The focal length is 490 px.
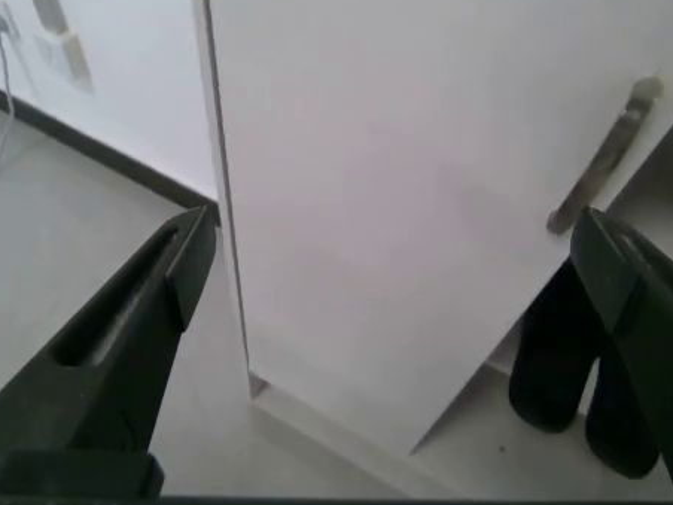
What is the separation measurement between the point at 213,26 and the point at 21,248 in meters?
0.969

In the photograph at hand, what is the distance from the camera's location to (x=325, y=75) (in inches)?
11.95

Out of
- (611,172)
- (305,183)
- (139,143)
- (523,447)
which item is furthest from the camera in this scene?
(139,143)

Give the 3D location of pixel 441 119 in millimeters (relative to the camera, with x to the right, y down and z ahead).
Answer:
(62, -79, 287)

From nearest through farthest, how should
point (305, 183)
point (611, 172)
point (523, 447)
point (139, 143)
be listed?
point (611, 172) → point (305, 183) → point (523, 447) → point (139, 143)

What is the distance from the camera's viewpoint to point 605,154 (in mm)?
246

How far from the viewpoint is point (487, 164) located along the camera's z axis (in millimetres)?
295

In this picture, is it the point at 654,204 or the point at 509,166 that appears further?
the point at 654,204

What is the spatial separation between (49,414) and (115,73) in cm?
102.8

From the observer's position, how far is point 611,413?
535 mm

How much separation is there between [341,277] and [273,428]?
0.547m

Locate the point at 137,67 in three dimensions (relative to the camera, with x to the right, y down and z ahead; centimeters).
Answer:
(-36.1, -33.7, 90.3)

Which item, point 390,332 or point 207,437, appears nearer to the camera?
point 390,332

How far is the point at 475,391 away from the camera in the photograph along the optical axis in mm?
791

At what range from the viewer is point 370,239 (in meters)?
0.400

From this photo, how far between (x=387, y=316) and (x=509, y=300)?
0.132 meters

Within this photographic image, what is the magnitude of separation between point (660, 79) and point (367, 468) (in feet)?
2.610

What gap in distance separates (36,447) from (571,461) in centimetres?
84.5

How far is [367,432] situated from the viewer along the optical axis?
73.0cm

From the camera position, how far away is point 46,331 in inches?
37.18

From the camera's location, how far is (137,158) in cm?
111.2

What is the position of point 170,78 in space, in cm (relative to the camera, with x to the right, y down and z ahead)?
(-29.4, -31.0, 87.7)

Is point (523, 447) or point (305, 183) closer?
point (305, 183)
